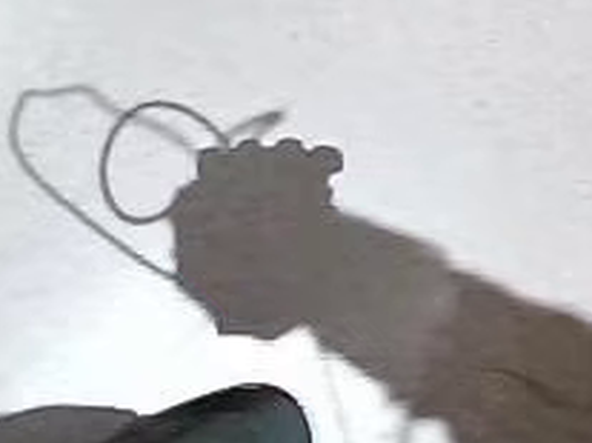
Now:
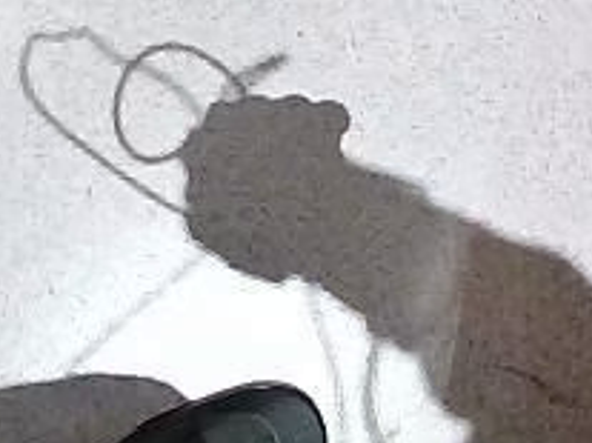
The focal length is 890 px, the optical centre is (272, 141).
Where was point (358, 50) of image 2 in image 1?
[353, 51]
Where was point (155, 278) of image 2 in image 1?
[147, 279]
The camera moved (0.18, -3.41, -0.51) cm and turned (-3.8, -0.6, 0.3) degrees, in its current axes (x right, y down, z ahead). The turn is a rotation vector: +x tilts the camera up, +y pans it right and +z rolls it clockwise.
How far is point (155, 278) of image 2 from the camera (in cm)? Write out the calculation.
Match in image 1: (147, 279)
Lens distortion: small
With the camera's turn undone = (147, 279) rotated by (3.8, 0.6, -0.3) degrees = (158, 220)
Shift in y = 220 − 278 = -58 px
Pixels from centre = 220 − 141 = 79 px
Depth = (focal length × move down − pixels from centre × move ahead) / shift = (890 × (-3.41) − 79 × (-0.51)) / (-58) = (-3034.9 − (-40.29)) / (-58) = -2994.61 / (-58) = 51.6 cm
